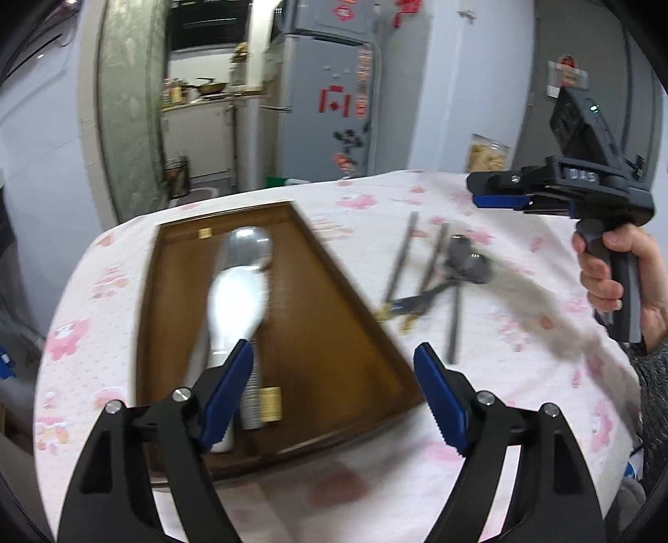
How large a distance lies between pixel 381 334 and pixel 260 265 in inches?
4.84

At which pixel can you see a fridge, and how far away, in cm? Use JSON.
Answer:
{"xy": [330, 105], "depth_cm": 84.1}

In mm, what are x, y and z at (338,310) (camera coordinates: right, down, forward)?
(6, 27, 206)

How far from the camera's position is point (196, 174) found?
187.3 cm

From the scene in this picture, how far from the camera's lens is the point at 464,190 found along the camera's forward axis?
413mm

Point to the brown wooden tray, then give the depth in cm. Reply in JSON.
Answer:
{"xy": [334, 318], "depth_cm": 20.0}

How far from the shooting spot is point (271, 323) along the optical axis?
0.191 metres

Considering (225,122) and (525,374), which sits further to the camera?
(225,122)

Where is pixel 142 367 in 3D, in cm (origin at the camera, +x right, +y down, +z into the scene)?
(-12.6, 6.1, 12.9)

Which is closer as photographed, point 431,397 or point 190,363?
point 431,397

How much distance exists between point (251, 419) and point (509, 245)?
426 mm

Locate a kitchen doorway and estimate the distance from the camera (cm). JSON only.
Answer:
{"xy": [201, 125], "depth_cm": 163.4}

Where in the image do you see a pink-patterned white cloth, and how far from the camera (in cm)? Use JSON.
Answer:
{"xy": [522, 334], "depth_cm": 20.9}

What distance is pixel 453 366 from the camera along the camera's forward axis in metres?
0.182

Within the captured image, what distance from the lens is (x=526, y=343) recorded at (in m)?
0.200

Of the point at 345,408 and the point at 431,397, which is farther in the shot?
the point at 345,408

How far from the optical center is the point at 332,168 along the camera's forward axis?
1.027m

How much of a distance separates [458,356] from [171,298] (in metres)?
0.253

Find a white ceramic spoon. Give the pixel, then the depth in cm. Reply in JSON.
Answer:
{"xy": [236, 301], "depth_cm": 17.8}

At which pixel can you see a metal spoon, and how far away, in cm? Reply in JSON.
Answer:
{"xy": [249, 249], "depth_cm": 22.8}

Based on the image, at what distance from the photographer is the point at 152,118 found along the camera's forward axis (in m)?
1.191

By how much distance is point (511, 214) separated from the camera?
346 mm

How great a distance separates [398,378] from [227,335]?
0.116m
